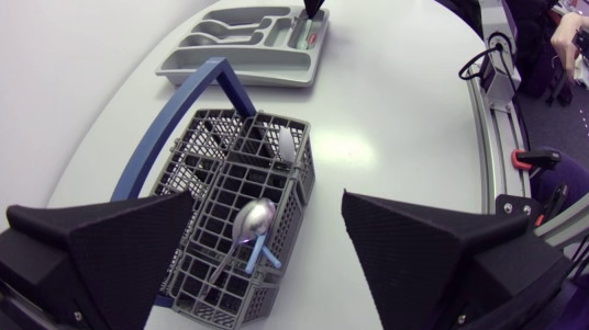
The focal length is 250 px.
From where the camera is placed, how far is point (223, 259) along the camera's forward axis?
0.640 feet

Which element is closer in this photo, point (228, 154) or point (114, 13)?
point (228, 154)

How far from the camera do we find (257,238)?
0.185 metres

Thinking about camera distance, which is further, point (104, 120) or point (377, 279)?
point (104, 120)

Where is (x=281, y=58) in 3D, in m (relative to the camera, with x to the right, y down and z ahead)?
(-0.023, -0.213, 0.466)

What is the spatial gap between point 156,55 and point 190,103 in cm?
63.7

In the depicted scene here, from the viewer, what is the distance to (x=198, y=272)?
0.197m

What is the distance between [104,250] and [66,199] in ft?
2.007

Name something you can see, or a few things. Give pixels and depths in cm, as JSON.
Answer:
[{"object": "basket", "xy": [213, 207], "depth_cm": 22.1}, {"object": "spoon", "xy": [256, 218], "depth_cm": 18.7}]

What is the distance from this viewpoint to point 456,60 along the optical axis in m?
0.424

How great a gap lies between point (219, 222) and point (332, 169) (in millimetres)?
193

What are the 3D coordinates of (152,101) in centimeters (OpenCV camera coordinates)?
(-33.7, -14.5, 50.8)

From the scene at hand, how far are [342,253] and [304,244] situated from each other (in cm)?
4.9

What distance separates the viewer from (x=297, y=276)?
0.961ft

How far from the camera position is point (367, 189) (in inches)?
13.18

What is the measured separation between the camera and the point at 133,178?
13.2 cm

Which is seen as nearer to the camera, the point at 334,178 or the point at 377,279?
the point at 377,279

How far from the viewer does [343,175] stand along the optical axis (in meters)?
0.350
